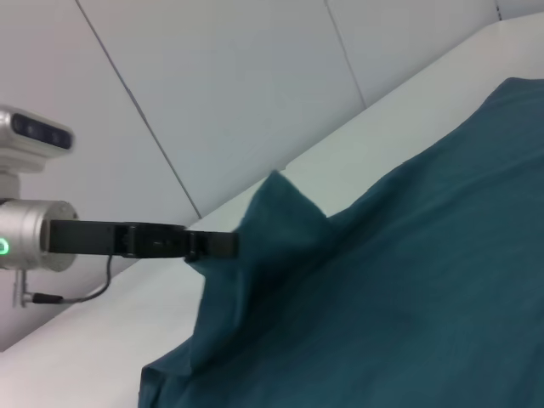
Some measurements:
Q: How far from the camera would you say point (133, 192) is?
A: approximately 0.786 m
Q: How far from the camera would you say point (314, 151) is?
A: approximately 0.869 m
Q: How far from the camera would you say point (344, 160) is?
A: approximately 0.771 m
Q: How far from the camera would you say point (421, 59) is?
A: approximately 1.012 m
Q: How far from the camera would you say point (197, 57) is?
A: approximately 0.792 m
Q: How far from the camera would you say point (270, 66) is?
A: approximately 0.855 m
